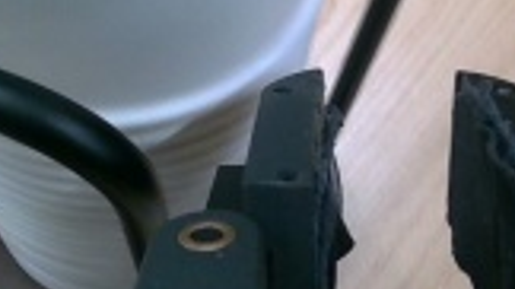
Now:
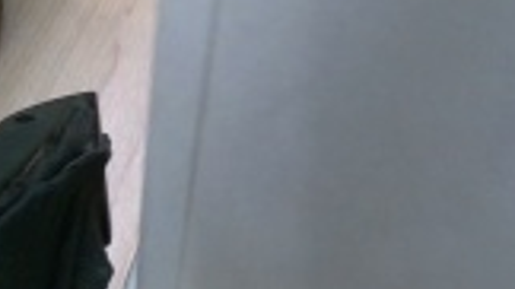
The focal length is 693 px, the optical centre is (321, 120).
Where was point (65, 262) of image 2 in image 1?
on the gripper
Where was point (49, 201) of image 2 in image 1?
on the gripper
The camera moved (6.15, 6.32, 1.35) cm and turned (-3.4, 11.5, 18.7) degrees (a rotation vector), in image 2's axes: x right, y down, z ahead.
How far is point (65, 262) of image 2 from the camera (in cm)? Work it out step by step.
In image 1: it moves with the camera, so can't triangulate
Depth: about 7.5 cm
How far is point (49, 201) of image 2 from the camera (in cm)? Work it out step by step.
In image 1: it moves with the camera, so can't triangulate
Depth: about 7.2 cm
